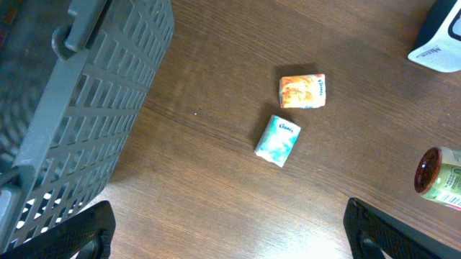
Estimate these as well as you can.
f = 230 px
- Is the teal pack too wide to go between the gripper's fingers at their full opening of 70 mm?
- No.
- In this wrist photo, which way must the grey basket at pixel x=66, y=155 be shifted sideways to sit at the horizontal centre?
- Right.
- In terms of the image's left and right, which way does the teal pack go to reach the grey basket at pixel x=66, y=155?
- Left.
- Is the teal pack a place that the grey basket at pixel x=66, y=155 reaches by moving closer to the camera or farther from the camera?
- Farther.
